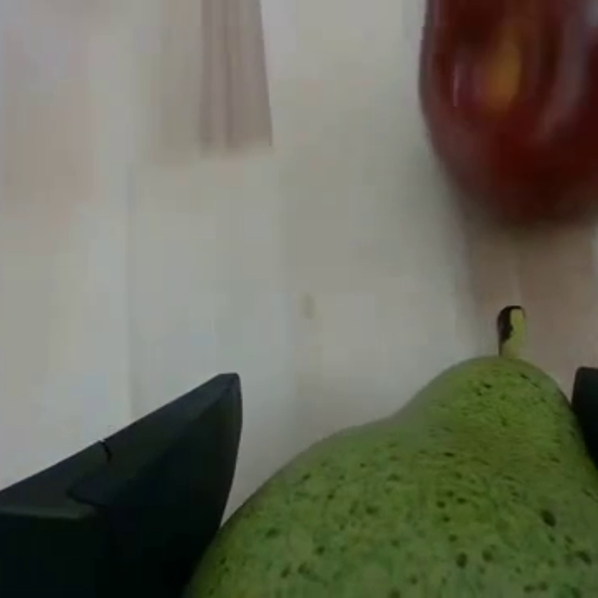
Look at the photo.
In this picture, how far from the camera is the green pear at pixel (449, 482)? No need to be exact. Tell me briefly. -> Roughly 7 centimetres.
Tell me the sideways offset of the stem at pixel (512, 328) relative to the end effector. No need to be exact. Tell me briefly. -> 3 centimetres right, more or less.
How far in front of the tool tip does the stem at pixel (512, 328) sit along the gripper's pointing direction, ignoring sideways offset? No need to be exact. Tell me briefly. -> 4 centimetres along the approach axis.
